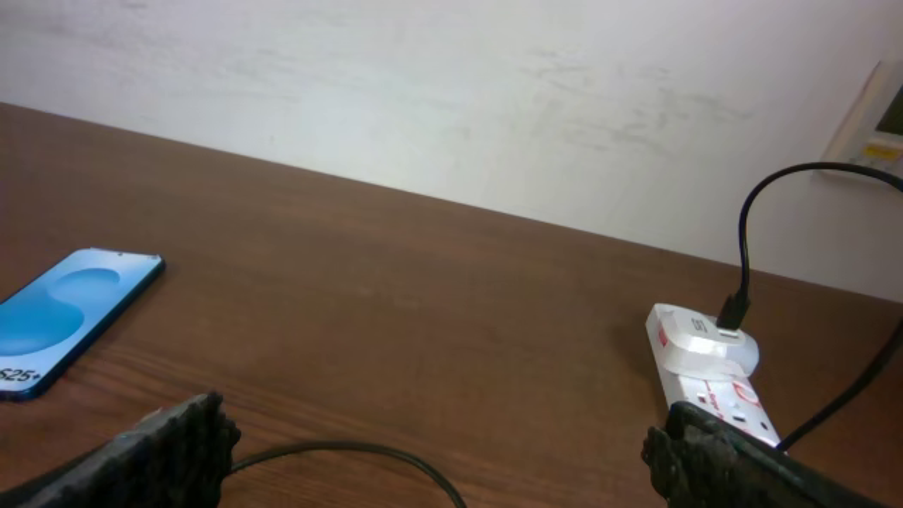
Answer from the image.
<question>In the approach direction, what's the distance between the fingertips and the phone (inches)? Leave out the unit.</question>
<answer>8.1</answer>
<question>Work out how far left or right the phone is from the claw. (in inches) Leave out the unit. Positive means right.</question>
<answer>-11.0</answer>
